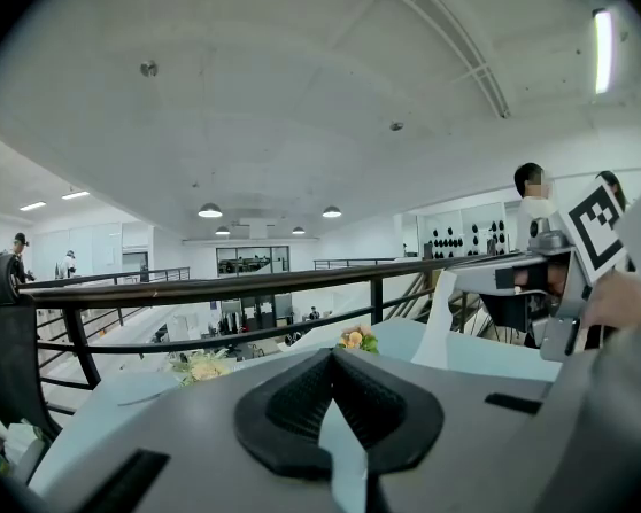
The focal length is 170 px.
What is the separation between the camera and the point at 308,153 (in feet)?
11.222

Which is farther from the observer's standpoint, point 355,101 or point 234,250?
point 234,250

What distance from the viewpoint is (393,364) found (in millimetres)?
73

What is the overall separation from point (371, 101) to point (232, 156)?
2.799 meters

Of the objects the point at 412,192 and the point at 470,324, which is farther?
the point at 412,192

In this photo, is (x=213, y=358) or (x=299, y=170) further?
(x=299, y=170)

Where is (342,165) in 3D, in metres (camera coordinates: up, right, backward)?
(2.221, 0.533, -3.938)

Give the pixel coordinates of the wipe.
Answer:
(435,328)

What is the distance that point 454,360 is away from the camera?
0.376 m

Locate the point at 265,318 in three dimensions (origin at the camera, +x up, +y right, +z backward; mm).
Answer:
(-2470, -2187, -6553)

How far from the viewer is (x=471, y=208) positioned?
3.497 meters

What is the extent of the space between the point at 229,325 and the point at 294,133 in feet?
20.823

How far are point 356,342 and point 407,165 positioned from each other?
13.291 ft

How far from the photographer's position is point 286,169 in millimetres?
3890

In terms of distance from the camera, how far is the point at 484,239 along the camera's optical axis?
331.9 centimetres

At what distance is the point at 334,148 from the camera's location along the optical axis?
3.333 m

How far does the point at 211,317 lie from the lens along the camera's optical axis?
5560mm

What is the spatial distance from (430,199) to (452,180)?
562 millimetres
